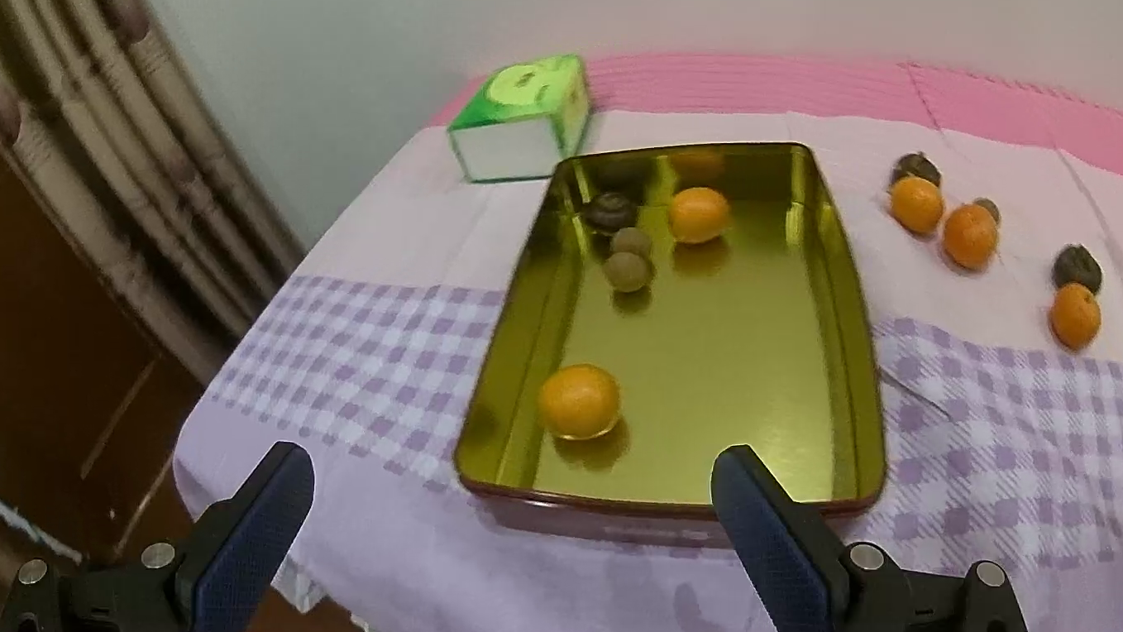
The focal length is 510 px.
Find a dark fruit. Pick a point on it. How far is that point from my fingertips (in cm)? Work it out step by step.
Where the fingertips would meet: at (508, 435), depth ~ 13.1 cm
Dark fruit: at (609, 213), depth ~ 32.3 cm
Ahead = object depth - fingertip depth = 32.3 - 13.1 = 19.2 cm
Right of the fingertips ~ 6.5 cm
Down from the fingertips ~ -9.3 cm
Straight-line distance = sqrt(ahead**2 + right**2 + down**2) = sqrt(19.2**2 + 6.5**2 + (-9.3)**2) = 22.3 cm
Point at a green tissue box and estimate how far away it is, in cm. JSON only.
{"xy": [522, 116], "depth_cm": 38.3}
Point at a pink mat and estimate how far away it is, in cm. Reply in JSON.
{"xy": [923, 91], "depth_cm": 34.9}
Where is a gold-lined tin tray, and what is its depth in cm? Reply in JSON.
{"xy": [832, 323], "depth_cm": 23.7}
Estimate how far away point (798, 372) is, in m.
0.227
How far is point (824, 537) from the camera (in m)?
0.069
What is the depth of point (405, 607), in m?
0.207
